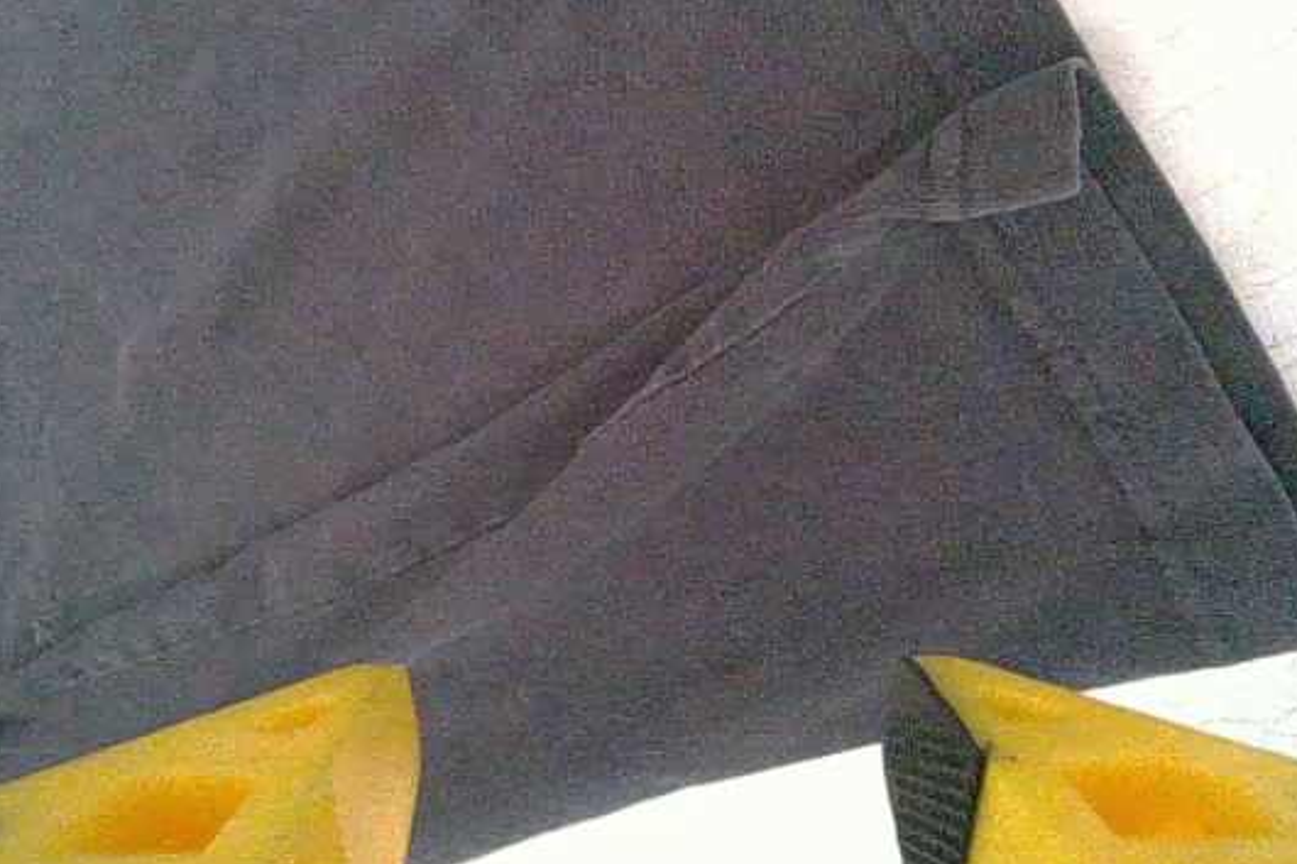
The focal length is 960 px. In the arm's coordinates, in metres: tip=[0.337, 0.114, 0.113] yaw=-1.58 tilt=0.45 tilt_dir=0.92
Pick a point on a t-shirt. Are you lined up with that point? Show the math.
T-shirt: pixel (475, 126)
Going straight down, the gripper lands at: (836, 432)
Error right in the picture ≈ -0.075 m
Error up in the picture ≈ 0.060 m
Picture right, in the arm's axes = (cos(yaw), sin(yaw)) = (cos(-1.58), sin(-1.58)) = (-0.009, -1.000)
Picture up, in the arm's axes = (-sin(yaw), cos(yaw)) = (1.000, -0.009)
Move = error right × picture right + error up × picture up = -0.075 × (-0.009, -1.000) + 0.060 × (1.000, -0.009) = (0.061, 0.074) m
New position = tip + move = (0.337, 0.114) + (0.061, 0.074) = (0.398, 0.188) m
Distance to move = √(0.061² + 0.074²) = 0.096 m
Lined up (within 0.02 m)? 0.096 ≥ 0.02, so no
